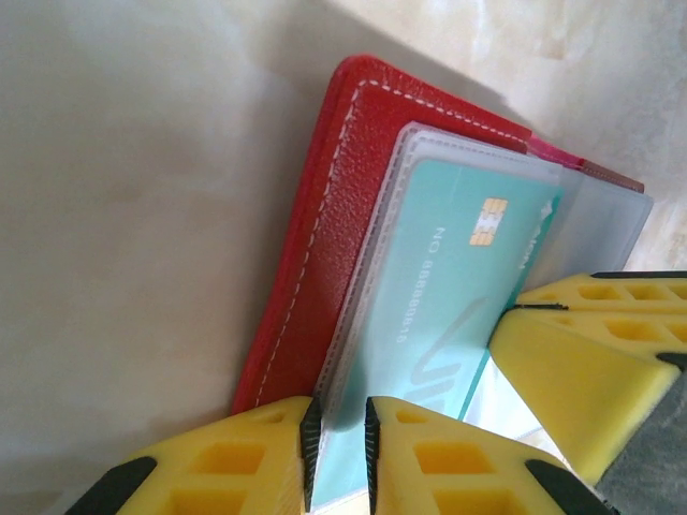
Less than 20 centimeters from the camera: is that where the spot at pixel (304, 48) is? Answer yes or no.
yes
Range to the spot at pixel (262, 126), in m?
0.067 meters.
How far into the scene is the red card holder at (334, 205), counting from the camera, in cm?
Depth: 6.9 centimeters.
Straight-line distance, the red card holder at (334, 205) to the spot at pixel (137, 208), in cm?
My estimate is 2.9 centimeters.
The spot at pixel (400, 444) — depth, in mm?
About 68 millimeters.
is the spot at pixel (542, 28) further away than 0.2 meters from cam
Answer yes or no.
no
